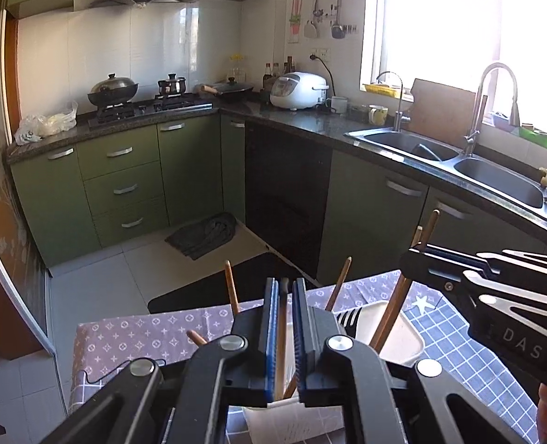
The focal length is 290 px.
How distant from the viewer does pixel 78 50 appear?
50.32 inches

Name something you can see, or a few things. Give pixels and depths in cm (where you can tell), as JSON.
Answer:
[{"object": "thin wooden utensil handle", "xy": [282, 346]}, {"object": "steel sink", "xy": [472, 165], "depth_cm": 91.3}, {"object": "purple patterned cloth", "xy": [132, 341], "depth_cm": 34.9}, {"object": "dark floor mat", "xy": [202, 234], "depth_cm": 180.5}, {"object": "white slotted holder", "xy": [290, 425], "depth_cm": 18.8}]

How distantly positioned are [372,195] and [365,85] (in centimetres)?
81.2

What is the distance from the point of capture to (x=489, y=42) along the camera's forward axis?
833 millimetres

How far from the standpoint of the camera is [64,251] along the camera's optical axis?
135.4 centimetres

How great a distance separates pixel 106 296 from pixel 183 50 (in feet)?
5.60

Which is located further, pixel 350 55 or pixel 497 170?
pixel 350 55

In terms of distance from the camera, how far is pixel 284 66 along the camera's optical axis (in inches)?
66.70

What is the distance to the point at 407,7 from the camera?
1088 mm

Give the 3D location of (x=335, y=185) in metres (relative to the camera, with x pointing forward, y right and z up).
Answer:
(1.071, 0.235, 0.141)

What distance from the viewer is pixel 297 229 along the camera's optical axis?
1.37m

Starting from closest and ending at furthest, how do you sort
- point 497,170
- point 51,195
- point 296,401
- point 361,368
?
point 361,368 < point 296,401 < point 497,170 < point 51,195

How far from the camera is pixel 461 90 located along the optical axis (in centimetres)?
99.0

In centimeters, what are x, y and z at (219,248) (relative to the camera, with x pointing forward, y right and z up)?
(172.4, -33.1, -16.0)

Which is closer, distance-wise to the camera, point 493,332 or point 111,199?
point 493,332

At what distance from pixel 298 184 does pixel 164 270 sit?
2.931 ft

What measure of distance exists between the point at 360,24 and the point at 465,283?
1.65 metres

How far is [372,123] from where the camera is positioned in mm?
1267
